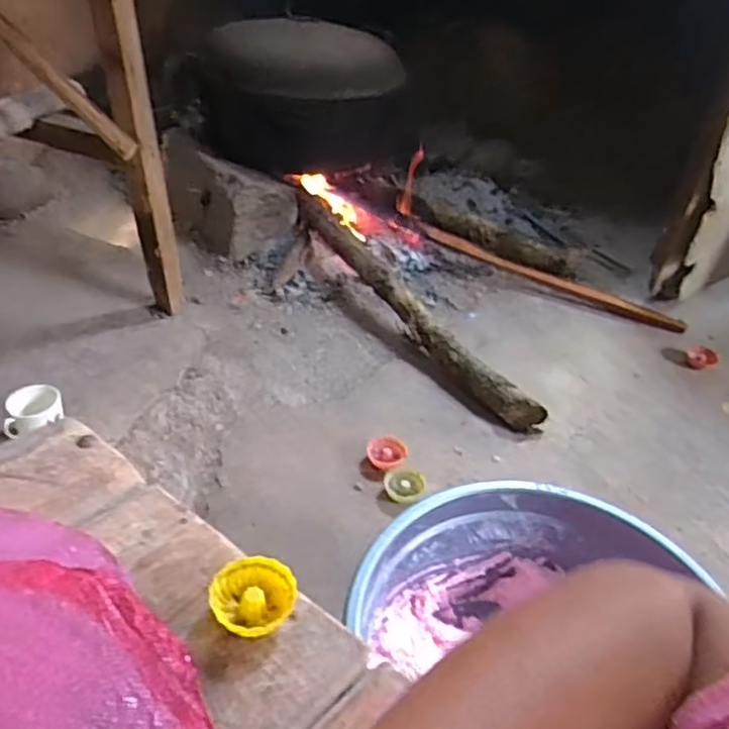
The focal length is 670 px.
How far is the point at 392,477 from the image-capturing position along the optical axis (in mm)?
1037

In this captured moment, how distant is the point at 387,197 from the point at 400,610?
114.8cm

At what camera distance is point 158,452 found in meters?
1.078

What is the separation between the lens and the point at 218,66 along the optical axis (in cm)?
163.8

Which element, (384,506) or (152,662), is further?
(384,506)

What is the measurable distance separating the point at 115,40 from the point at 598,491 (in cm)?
105.3

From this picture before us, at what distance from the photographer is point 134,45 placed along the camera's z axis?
3.520ft

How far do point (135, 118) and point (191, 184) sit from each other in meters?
0.643

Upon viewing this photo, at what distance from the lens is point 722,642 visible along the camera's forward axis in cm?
26.0

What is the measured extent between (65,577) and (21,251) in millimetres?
1251

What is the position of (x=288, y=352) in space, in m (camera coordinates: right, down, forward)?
(-0.153, -0.023, 1.336)

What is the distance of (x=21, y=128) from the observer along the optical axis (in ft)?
3.869

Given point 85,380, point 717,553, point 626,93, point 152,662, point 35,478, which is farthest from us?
point 626,93

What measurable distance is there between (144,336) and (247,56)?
2.523 feet

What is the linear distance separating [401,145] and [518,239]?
0.574 m

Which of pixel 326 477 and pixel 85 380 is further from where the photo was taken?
pixel 85 380

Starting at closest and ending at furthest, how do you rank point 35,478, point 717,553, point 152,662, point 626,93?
point 152,662
point 35,478
point 717,553
point 626,93

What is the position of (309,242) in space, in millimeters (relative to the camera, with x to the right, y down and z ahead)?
(-133, -295, 1619)

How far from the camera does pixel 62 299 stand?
1400 mm

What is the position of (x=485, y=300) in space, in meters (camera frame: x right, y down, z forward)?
(0.280, -0.149, 1.552)

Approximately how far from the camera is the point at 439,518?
795 mm

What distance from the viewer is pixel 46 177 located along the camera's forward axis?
69.37 inches

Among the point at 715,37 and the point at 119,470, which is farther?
the point at 715,37
